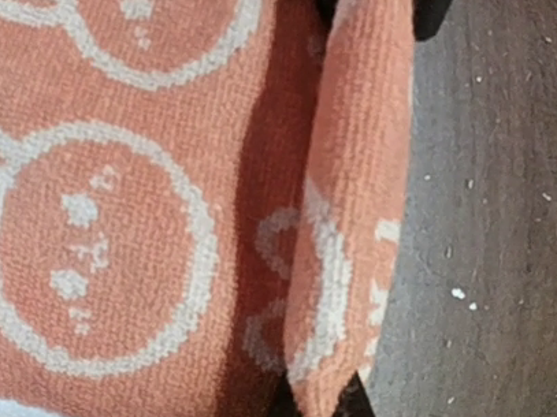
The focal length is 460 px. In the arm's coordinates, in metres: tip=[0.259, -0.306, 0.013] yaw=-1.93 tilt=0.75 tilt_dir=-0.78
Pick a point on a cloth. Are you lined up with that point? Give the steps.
Cloth: pixel (134, 175)
Spot straight below the gripper: (303, 375)
Error right in the picture ≈ -0.041 m
Error up in the picture ≈ 0.043 m
Picture right, in the arm's axes = (cos(yaw), sin(yaw)) = (cos(-1.93), sin(-1.93)) = (-0.352, -0.936)
Picture up, in the arm's axes = (-sin(yaw), cos(yaw)) = (0.936, -0.352)
Move = error right × picture right + error up × picture up = -0.041 × (-0.352, -0.936) + 0.043 × (0.936, -0.352) = (0.055, 0.023) m
Goal = tip + move = (0.259, -0.306) + (0.055, 0.023) = (0.314, -0.283) m
Length of the move = √(0.055² + 0.023²) = 0.060 m
Lined up (within 0.02 m)? 0.060 ≥ 0.02, so no
